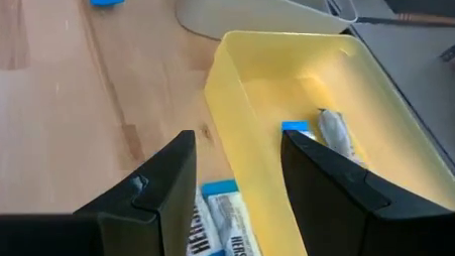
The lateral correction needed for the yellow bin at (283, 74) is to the right.
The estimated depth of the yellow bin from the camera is 37.4 centimeters.
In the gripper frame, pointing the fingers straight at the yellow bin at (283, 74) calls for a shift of 6.7 centimeters to the right and 5.7 centimeters down.
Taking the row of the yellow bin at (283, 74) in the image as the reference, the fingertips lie below it.
